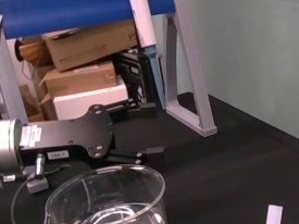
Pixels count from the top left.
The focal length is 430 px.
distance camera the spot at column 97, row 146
17.9 in.
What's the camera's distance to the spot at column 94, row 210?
14.9 in.
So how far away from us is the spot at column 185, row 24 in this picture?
26.8 in.
